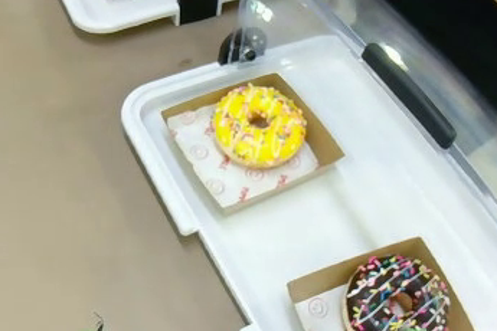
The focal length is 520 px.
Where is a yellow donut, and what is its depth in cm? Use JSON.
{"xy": [260, 128], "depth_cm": 51.4}
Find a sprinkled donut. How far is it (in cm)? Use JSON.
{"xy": [393, 291], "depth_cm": 42.5}
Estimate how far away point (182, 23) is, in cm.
63.5
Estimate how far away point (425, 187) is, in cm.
53.6
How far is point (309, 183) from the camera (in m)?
0.52
